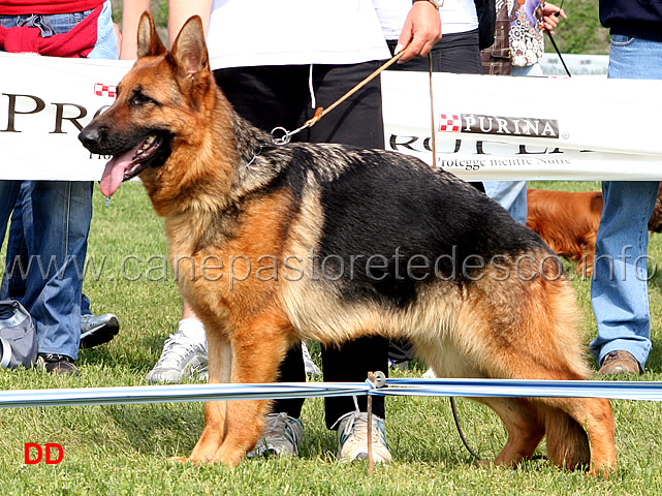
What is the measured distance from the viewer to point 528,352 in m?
6.28

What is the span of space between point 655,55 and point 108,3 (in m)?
3.22

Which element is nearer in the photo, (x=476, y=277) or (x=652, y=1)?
(x=476, y=277)

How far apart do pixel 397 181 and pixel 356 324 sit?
1.90 ft

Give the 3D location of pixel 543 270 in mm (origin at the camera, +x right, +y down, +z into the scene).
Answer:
(809, 84, 6348)

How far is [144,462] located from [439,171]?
163cm

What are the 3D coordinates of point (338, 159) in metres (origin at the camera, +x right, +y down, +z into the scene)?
(0.03, -0.35, 6.54)

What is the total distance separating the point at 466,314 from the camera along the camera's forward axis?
6316 millimetres

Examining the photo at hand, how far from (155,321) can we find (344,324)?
18.4ft

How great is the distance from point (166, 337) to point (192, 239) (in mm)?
4976

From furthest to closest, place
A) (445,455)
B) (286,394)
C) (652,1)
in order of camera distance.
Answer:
(652,1) → (445,455) → (286,394)

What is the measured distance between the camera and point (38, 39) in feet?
30.6

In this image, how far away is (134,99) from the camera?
603cm

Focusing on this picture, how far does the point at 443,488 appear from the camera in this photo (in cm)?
593

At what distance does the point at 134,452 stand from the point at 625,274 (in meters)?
4.07

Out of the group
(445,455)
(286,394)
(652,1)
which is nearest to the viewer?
(286,394)

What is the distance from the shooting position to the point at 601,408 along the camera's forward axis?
6.35 m

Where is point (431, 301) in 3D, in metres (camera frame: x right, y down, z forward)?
(0.38, 0.20, 6.34)

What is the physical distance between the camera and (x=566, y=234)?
17.2 meters

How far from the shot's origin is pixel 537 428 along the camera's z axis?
22.3 ft

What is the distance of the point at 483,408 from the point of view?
820 centimetres

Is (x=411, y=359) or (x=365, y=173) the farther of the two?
(x=411, y=359)

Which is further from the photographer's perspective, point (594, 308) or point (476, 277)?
point (594, 308)
